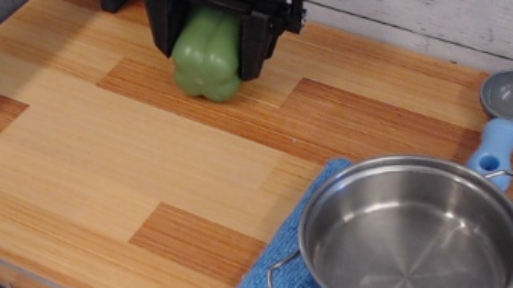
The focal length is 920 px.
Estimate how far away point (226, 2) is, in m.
0.49
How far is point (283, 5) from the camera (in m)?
0.49
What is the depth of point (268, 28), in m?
0.48
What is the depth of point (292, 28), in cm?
48.8
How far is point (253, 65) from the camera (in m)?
0.51
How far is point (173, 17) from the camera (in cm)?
51.4
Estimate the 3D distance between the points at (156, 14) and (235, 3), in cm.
4.6
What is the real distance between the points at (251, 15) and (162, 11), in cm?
5.4
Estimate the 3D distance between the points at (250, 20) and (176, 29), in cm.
6.1
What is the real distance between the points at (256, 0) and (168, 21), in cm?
5.3
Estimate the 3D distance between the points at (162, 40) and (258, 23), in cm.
6.5
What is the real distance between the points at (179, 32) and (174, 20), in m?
0.01
